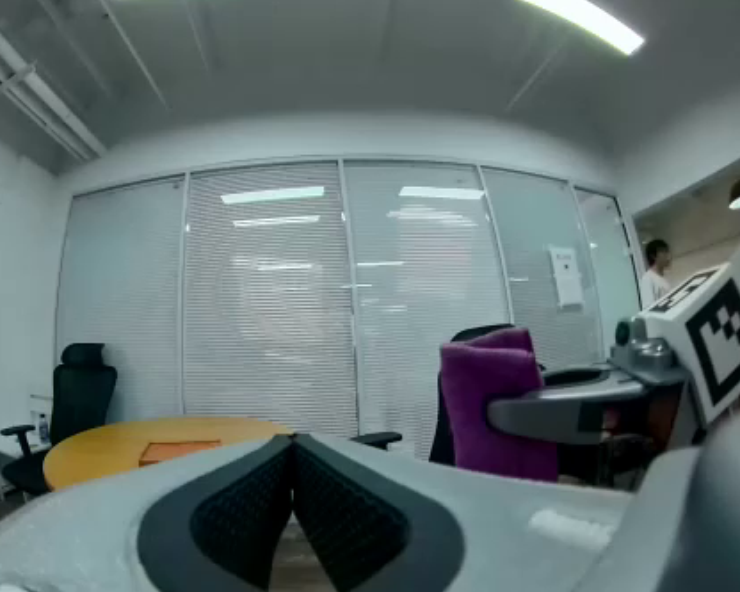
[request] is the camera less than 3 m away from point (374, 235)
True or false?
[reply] true
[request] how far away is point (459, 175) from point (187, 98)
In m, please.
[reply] 2.48
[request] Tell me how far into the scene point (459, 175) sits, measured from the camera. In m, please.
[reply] 2.16
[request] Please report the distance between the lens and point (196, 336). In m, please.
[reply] 1.46
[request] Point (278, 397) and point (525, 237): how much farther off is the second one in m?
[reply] 0.67
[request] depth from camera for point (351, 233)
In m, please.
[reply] 1.83
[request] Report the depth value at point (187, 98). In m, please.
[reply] 1.74
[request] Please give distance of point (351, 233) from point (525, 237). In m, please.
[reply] 1.47
